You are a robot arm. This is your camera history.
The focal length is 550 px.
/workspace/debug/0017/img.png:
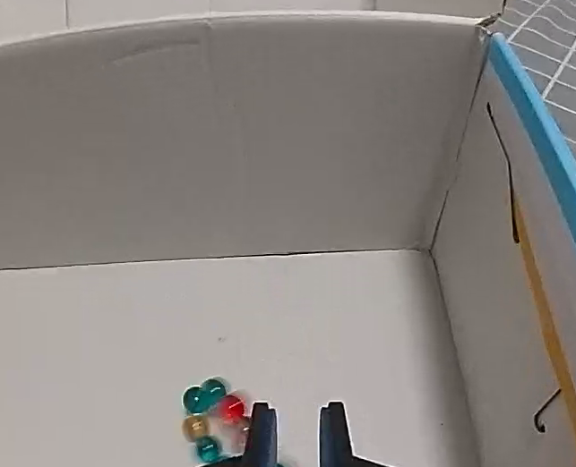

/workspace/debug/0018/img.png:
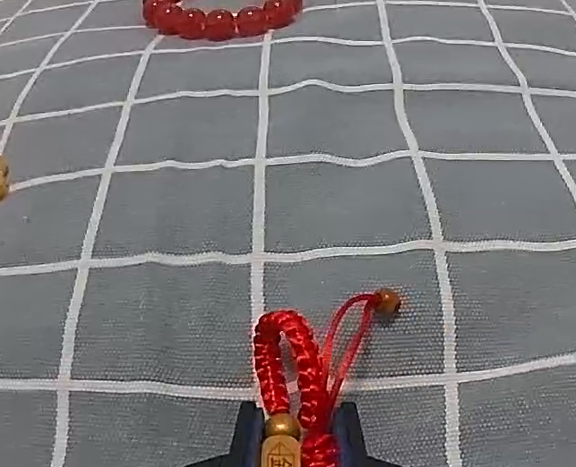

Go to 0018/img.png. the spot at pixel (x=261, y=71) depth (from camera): 202 millimetres
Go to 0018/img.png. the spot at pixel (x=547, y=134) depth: 175 millimetres
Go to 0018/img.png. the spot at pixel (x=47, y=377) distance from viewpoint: 122 millimetres
